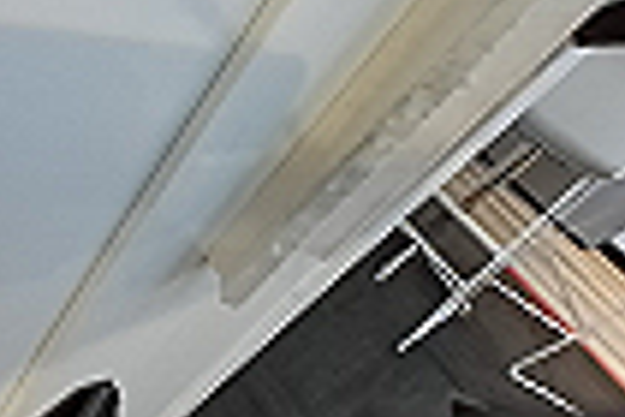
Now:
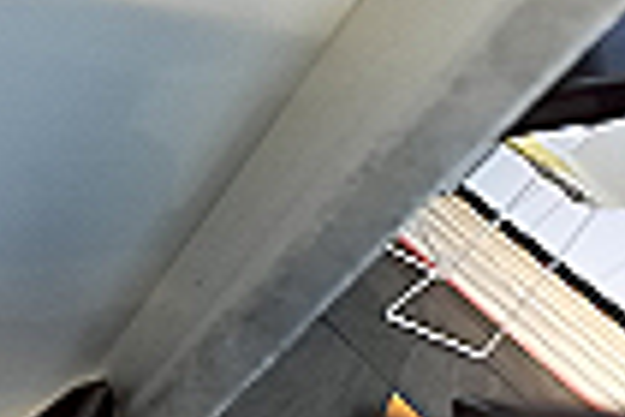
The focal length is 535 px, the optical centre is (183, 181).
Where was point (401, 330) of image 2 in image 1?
[523, 390]
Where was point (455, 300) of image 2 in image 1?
[592, 371]
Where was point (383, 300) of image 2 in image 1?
[508, 357]
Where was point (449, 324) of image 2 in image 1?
[579, 394]
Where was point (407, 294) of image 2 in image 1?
[537, 355]
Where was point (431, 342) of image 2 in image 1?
[559, 412]
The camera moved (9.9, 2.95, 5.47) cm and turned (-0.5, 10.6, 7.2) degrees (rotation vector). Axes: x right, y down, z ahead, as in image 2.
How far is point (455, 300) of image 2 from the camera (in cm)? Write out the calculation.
In image 1: (592, 371)
Lens distortion: small
Without the rotation = (592, 371) rotated by (0.5, -10.6, -7.2) degrees = (470, 304)
Disparity in x = 470 − 455 = 15 px
Pixels from centre = 470 − 183 = 287 px
Depth = (focal length × move right − pixels from centre × move ahead) / disparity = (535 × 9.9 − 287 × 5.47) / 15 = (5296.5 − 1569.89) / 15 = 3726.61 / 15 = 248.4 cm
